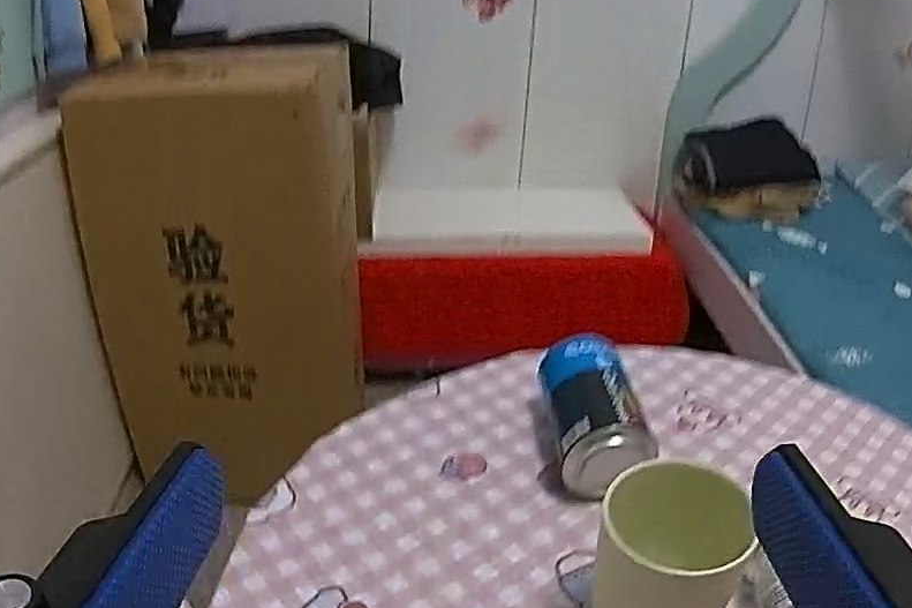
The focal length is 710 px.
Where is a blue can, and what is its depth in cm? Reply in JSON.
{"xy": [594, 415], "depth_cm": 44.6}
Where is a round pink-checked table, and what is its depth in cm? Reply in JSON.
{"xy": [442, 552], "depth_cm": 41.2}
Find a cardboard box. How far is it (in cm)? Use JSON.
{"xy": [217, 250], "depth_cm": 106.5}
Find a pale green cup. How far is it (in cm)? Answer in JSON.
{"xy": [669, 580], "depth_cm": 28.6}
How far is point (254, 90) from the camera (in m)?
0.95
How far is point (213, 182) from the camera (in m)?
1.01
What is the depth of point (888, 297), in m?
1.30
